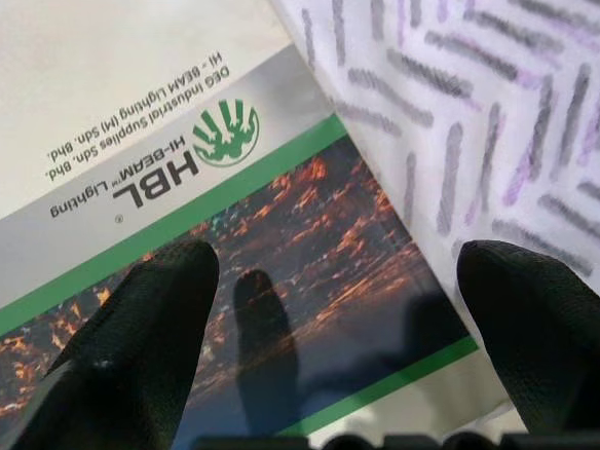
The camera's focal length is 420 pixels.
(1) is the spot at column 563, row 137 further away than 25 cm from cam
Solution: No.
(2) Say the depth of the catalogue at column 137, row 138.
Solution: Roughly 13.9 cm from the viewpoint.
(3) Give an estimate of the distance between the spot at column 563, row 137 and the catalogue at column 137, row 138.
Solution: approx 13.7 cm
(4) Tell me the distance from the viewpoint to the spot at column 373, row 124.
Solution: The spot at column 373, row 124 sits about 13.4 cm away.
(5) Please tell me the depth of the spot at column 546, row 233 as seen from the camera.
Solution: Roughly 12.4 cm from the viewpoint.
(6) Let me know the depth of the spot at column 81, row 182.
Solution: Roughly 13.9 cm.
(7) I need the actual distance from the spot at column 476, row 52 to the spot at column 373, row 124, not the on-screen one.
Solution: About 4.1 cm, straight-line.
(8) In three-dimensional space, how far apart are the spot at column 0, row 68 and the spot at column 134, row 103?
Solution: Roughly 5.3 cm in a straight line.
